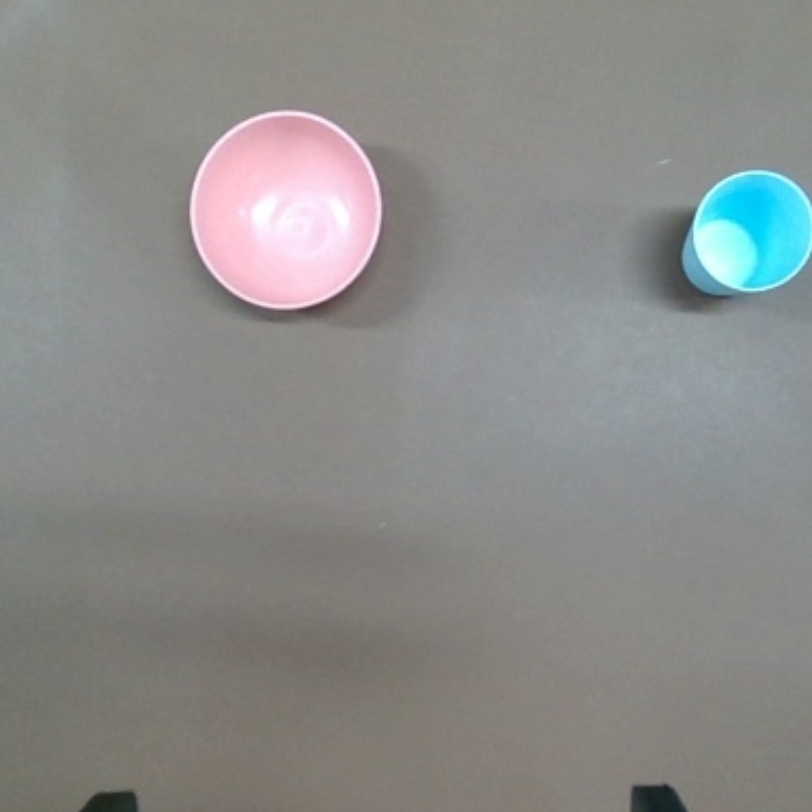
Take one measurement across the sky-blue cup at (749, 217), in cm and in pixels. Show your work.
Physical span: about 8.4 cm
Edge pixels: (749, 171), (749, 291)
Apparent span = 291 - 171 = 120 px
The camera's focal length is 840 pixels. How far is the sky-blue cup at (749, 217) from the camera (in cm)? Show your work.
Depth = focal length * physical span / apparent span = 840 * 8.4 / 120 = 58.8 cm
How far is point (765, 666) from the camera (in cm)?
62.5
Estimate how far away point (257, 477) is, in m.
0.64
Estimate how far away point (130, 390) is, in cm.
63.6
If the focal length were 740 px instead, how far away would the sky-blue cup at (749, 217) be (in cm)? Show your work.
Depth = focal length * physical span / apparent span = 740 * 8.4 / 120 = 51.8 cm
